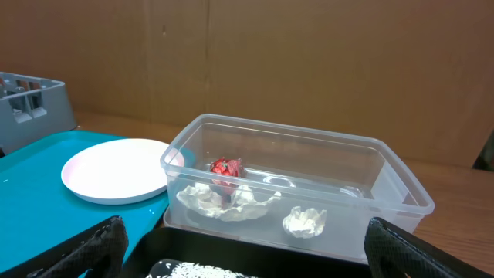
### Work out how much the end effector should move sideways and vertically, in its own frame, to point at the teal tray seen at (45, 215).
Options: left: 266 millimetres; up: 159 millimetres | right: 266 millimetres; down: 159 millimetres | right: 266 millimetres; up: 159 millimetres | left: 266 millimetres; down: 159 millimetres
left: 266 millimetres; down: 159 millimetres

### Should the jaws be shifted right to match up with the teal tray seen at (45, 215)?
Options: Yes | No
No

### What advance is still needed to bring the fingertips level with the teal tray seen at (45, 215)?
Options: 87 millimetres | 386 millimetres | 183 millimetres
183 millimetres

